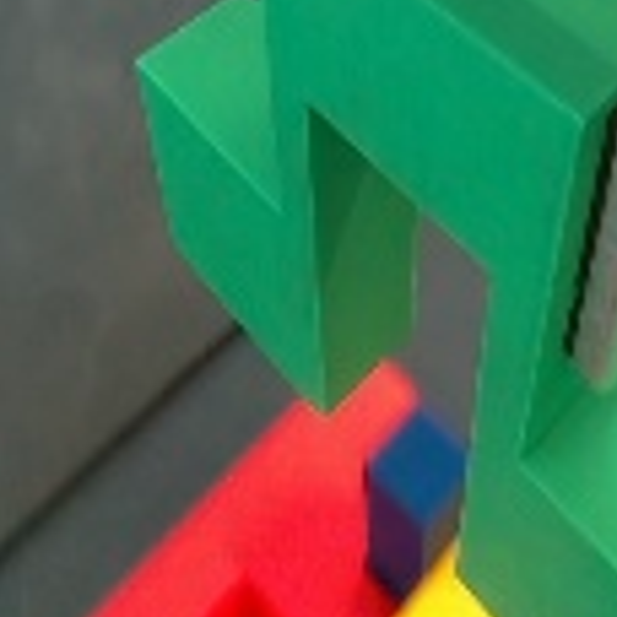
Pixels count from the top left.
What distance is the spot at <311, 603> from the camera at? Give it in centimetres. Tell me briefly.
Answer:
Roughly 33.2 cm from the viewpoint.
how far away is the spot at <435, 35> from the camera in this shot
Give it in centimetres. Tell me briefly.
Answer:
Around 12.2 cm.
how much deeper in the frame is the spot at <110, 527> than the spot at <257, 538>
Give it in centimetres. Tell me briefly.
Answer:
7.3 cm more distance.
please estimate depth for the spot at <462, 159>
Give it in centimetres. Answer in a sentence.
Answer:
I'd estimate 12.8 cm.
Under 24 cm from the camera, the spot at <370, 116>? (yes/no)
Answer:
Yes
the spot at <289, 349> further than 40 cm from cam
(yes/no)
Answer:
No
